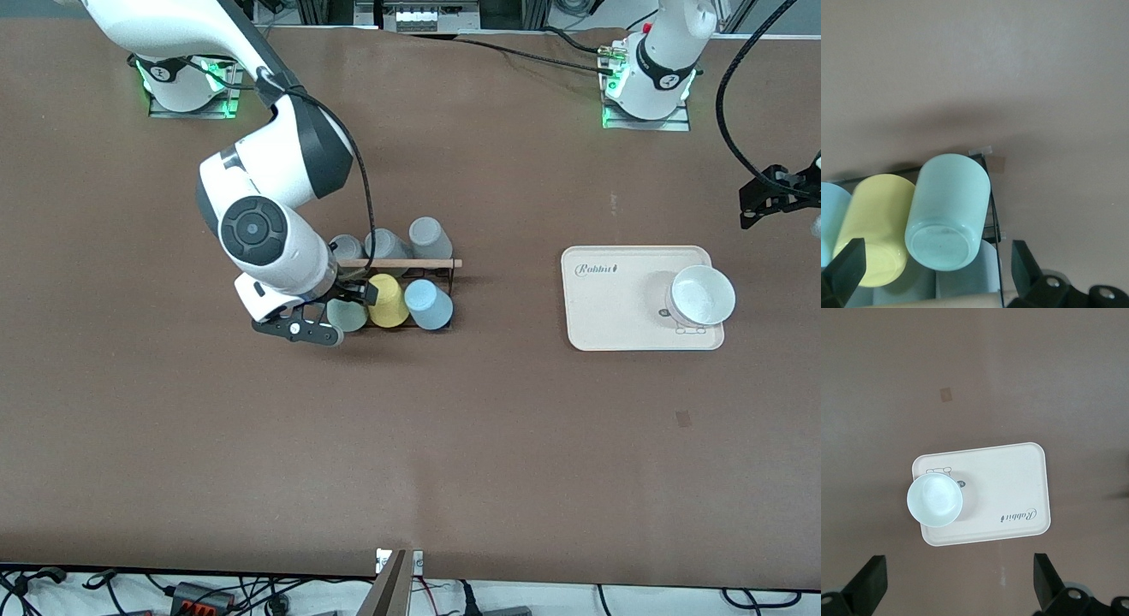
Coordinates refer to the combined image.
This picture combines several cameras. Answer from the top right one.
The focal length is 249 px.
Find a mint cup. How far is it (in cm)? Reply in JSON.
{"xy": [946, 211], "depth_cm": 18.7}
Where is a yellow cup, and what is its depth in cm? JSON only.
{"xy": [875, 233], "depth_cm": 19.3}
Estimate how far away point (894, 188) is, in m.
0.24
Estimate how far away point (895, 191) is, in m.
0.23
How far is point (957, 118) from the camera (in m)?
0.32
